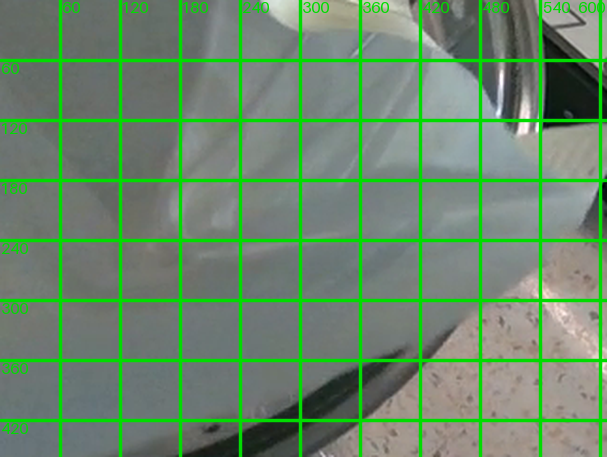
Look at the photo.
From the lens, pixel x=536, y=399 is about 24.1 centimeters away.
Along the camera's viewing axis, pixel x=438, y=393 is 24.1 centimeters out.
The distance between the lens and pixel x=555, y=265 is 25.5 centimeters.
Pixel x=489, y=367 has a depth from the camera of 24.4 centimeters.
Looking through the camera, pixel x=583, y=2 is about 25.1 centimeters away.
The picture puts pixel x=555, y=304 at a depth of 25.0 centimeters.
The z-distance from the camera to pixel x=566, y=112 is 24.9 centimeters.
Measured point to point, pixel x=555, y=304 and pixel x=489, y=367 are 3.2 centimeters apart.
